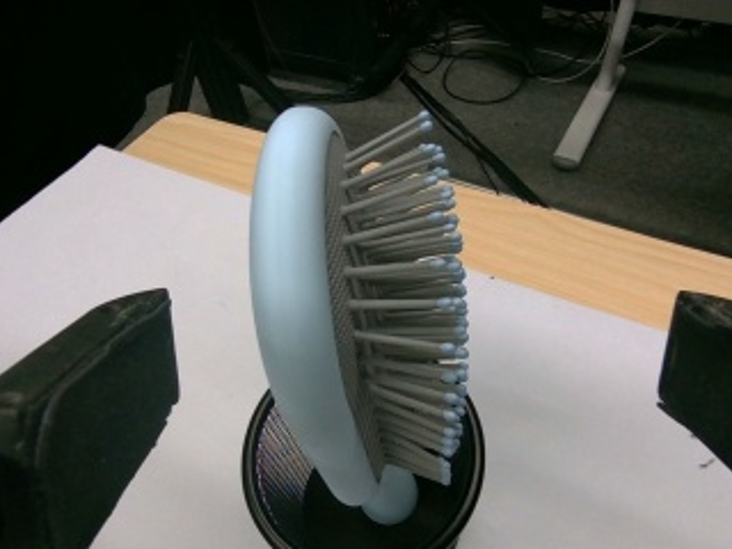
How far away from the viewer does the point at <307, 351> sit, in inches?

3.2 in

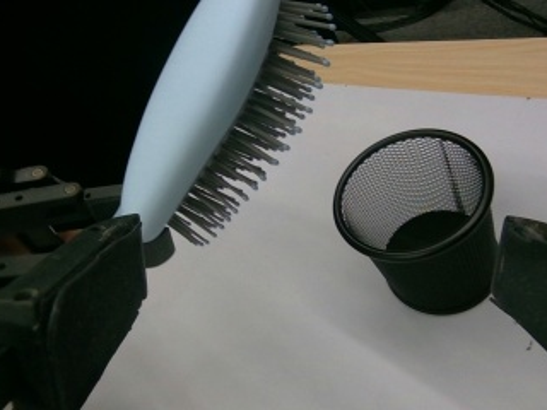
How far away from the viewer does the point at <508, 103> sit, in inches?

12.4 in

